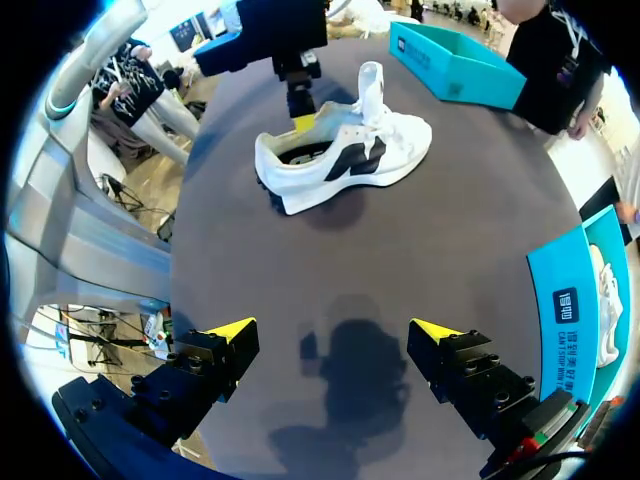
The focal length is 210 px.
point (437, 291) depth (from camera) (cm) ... 26.1
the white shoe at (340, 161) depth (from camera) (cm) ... 25.5
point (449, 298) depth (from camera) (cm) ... 25.5
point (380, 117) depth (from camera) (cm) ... 22.9
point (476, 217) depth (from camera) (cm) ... 28.6
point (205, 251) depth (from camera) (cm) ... 31.6
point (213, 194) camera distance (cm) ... 35.2
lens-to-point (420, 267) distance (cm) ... 27.4
